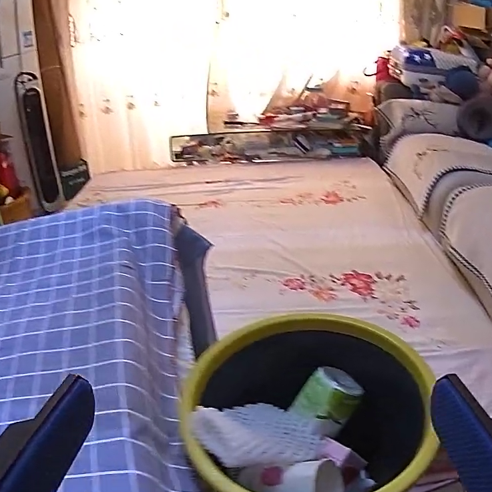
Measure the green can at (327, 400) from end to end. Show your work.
Actual size ≈ 6.1 cm
Endpoints: (314, 420), (346, 372)
Size in the image = √((346 - 314)² + (420 - 372)²) = 58 px
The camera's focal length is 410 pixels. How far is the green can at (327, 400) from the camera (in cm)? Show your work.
Distance from the camera = focal length × actual size / size in the image = 410 × 6.1 / 58 = 43.1 cm
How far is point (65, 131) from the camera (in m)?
2.56
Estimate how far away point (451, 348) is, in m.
1.01
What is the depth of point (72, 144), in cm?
265.0
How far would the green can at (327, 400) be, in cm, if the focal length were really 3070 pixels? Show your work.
Distance from the camera = focal length × actual size / size in the image = 3070 × 6.1 / 58 = 322.9 cm
